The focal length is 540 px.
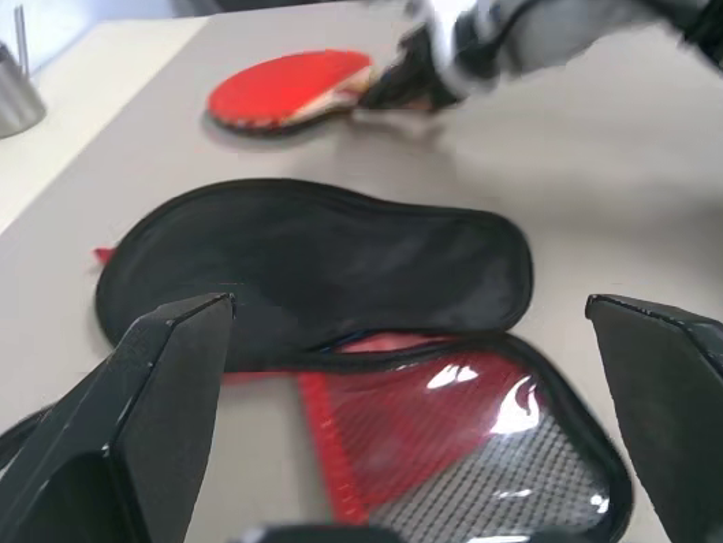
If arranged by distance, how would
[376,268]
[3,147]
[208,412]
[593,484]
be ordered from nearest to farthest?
[208,412] → [593,484] → [376,268] → [3,147]

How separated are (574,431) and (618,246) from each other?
13.5 centimetres

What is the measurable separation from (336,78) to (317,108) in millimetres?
65

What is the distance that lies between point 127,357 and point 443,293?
0.261 metres

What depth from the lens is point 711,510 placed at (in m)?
0.068

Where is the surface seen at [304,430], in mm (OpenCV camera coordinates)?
(-29, 83, 282)

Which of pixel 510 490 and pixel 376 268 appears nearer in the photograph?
pixel 510 490

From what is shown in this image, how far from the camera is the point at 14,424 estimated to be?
325 millimetres

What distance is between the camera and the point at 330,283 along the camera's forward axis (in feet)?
1.124

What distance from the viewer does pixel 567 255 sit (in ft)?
1.103

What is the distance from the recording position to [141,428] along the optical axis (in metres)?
0.065

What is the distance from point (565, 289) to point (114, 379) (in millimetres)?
291

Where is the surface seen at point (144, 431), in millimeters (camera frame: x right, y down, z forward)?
(-26, 19, 65)

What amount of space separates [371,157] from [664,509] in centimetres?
40.6

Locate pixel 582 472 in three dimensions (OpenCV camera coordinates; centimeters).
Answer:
(9.9, 9.0, 23.9)

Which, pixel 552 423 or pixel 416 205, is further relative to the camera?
pixel 416 205

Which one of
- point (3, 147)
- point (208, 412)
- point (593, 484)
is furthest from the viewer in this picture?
point (3, 147)

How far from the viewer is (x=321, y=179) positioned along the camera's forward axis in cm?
45.4

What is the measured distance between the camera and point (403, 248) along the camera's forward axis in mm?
356

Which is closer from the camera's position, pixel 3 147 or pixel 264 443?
pixel 264 443

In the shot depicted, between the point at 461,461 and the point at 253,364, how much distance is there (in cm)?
12.7

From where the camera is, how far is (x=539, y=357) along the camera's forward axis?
10.83 inches

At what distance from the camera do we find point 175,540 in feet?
0.241
